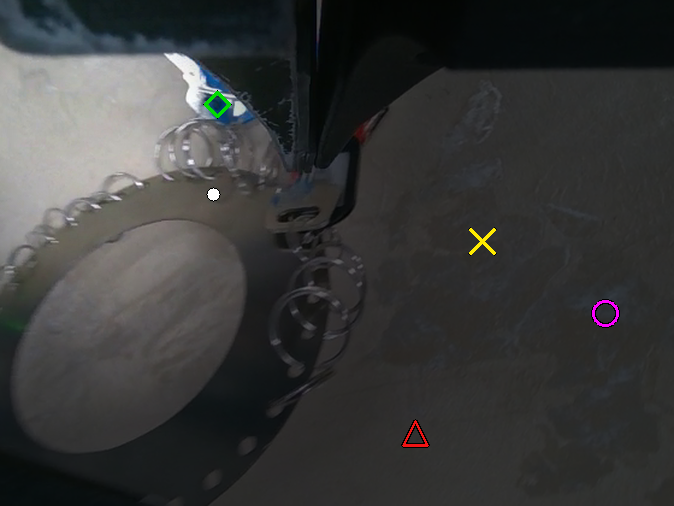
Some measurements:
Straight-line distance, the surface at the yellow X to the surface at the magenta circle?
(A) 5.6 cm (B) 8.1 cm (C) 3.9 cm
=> (A) 5.6 cm
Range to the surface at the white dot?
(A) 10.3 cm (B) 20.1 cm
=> (B) 20.1 cm
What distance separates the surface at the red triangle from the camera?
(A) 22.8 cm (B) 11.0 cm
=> (A) 22.8 cm
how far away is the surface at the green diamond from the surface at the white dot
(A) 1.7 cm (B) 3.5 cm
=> (B) 3.5 cm
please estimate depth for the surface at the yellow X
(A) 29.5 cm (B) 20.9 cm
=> (B) 20.9 cm
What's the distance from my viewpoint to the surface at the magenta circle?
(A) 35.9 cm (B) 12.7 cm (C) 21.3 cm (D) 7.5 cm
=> (C) 21.3 cm
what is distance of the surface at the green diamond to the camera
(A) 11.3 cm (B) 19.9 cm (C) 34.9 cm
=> (B) 19.9 cm
